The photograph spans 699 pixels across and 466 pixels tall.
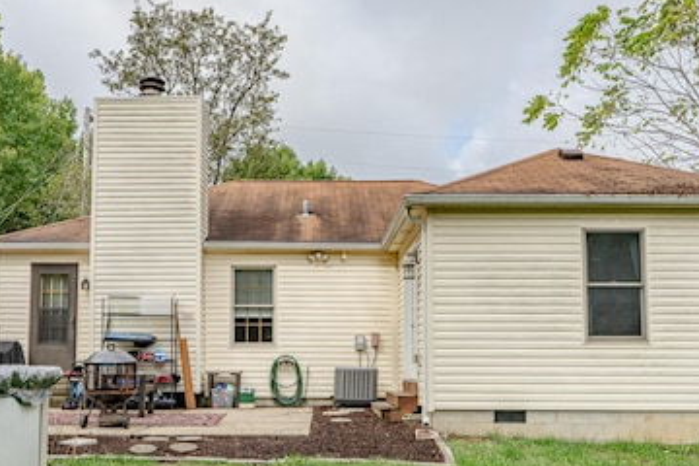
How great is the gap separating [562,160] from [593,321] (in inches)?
103

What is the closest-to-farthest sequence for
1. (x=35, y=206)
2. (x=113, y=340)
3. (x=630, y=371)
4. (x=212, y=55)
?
(x=630, y=371) → (x=113, y=340) → (x=212, y=55) → (x=35, y=206)

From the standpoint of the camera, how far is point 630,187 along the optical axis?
773cm

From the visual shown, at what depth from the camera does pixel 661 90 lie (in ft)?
33.0

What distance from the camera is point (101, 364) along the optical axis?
25.9ft

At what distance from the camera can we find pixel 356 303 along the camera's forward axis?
1040 centimetres

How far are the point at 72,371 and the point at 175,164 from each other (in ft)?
12.0

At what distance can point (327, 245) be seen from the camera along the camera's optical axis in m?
10.3

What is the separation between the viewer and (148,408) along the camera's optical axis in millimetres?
8813

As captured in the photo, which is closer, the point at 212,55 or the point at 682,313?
the point at 682,313

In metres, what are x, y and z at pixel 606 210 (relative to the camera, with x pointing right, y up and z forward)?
(2.96, 0.23, 7.71)

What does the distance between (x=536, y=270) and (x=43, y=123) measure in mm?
24386

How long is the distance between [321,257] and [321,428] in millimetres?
3518

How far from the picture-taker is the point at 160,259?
32.6 ft

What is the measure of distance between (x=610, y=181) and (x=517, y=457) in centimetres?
375

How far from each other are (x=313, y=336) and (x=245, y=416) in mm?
2121

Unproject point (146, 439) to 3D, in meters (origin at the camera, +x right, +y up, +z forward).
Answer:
(-2.19, -2.23, 6.54)

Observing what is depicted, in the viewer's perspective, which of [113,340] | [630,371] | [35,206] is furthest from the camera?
[35,206]

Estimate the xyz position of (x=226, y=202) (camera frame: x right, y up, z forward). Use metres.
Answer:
(-2.38, 0.55, 12.19)

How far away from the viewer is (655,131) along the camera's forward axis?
33.6 feet

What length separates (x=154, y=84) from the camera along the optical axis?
1097 centimetres

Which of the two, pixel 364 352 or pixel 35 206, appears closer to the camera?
pixel 364 352

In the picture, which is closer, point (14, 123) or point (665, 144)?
point (665, 144)
